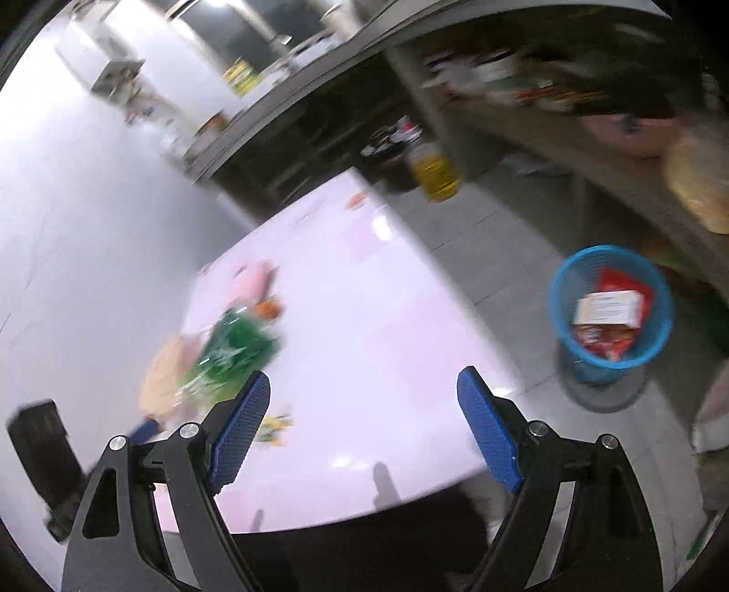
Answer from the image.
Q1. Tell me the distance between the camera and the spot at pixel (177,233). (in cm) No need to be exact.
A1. about 82 cm

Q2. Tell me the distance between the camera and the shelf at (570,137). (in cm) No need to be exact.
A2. about 38 cm

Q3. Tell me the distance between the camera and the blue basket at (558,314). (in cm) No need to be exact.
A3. about 39 cm

